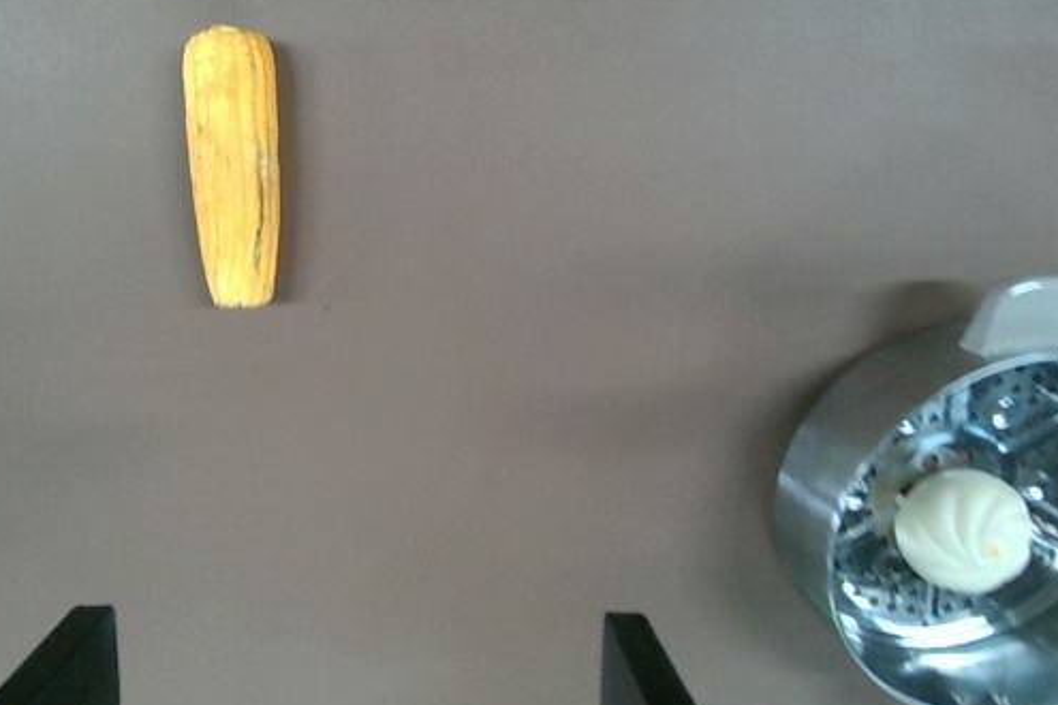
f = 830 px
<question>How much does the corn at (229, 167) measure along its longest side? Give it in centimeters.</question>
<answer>It comes to about 15.3 centimeters.</answer>
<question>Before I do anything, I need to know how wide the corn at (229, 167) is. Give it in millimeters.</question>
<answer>Something like 50 millimeters.</answer>
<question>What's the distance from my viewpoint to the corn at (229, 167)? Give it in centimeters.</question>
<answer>I'd say 45.2 centimeters.</answer>
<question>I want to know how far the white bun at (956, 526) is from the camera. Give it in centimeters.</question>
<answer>Around 51.5 centimeters.</answer>
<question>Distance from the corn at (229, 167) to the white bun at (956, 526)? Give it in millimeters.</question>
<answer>About 493 millimeters, straight-line.</answer>
